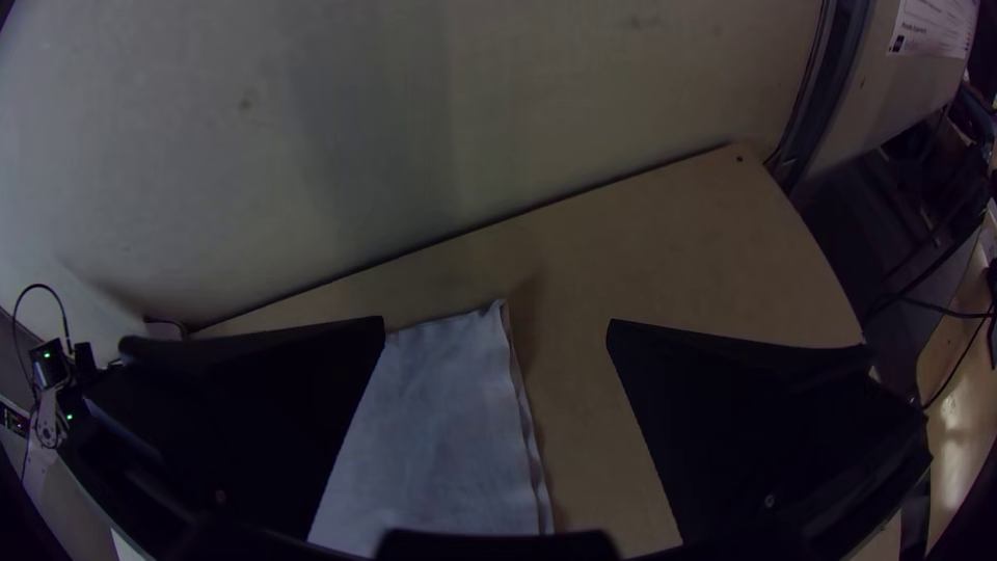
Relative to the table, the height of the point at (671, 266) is 0.0 cm.
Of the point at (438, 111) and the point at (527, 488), the point at (527, 488) is lower.
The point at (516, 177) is 2.8 cm above the table.
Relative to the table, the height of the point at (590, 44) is 12.7 cm.
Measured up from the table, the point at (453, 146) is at 7.9 cm.
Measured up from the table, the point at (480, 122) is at 9.0 cm.
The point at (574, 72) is 10.8 cm above the table.
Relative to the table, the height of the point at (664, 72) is 9.1 cm.
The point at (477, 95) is 11.3 cm above the table.
